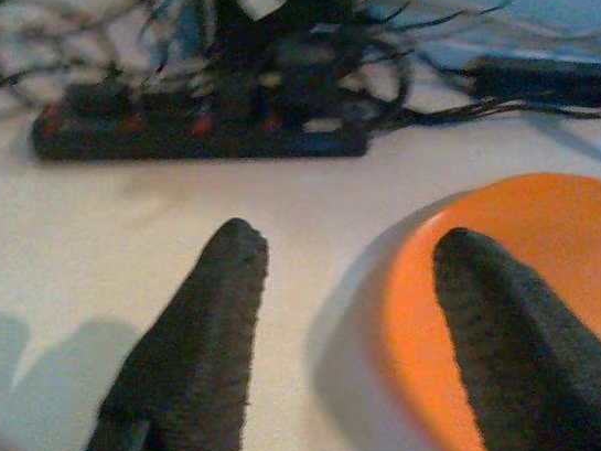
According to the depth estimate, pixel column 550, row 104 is 42.8 centimeters from the camera.
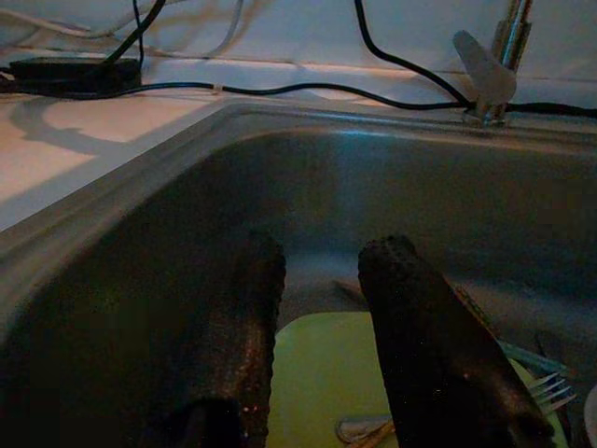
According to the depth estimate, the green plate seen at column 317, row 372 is 29.9 centimeters from the camera.
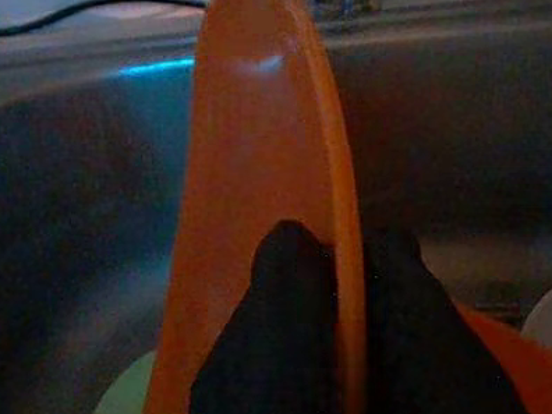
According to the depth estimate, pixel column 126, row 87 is 34.0 centimeters from the camera.
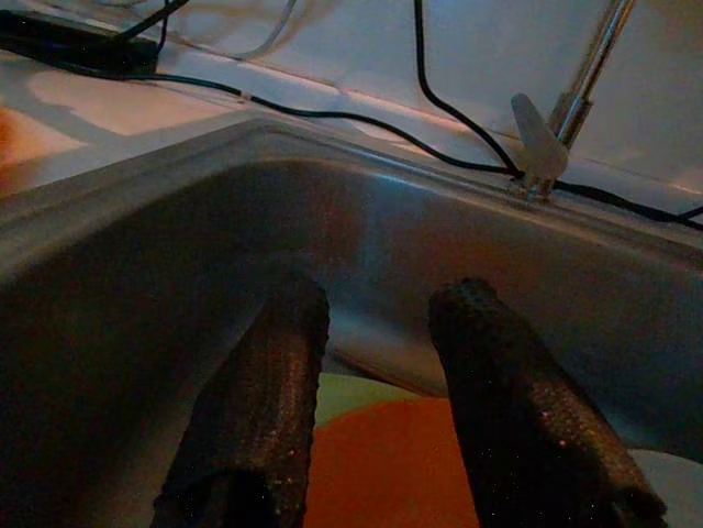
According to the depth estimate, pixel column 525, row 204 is 36.1 centimeters from the camera.
